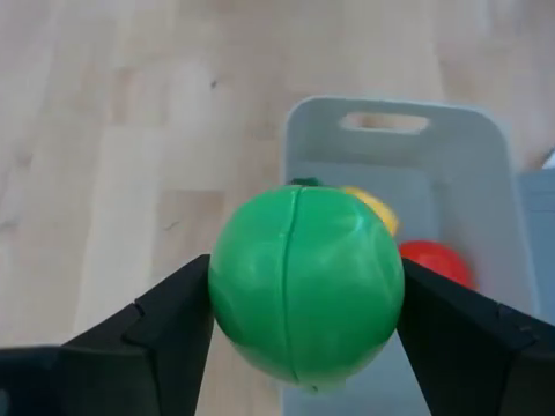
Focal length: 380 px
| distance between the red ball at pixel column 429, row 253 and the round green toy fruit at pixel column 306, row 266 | 187 mm. |
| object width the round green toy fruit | 45 mm. |
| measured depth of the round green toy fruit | 76 mm. |
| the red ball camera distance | 238 mm. |
